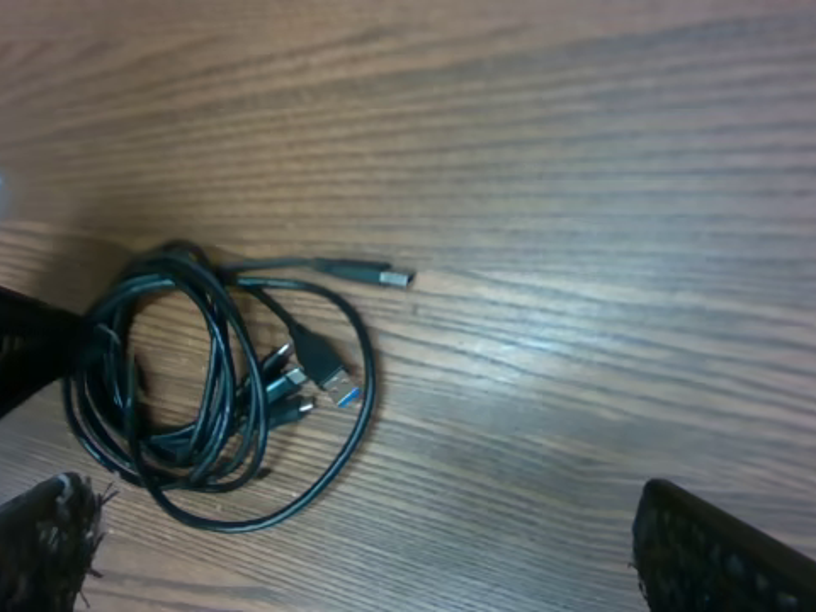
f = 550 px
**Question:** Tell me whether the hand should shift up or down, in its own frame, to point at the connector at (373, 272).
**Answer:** Down

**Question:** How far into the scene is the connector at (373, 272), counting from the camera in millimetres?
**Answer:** Roughly 263 mm

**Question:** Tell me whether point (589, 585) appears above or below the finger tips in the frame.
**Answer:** Below

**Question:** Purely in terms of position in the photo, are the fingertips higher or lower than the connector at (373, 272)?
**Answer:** Lower

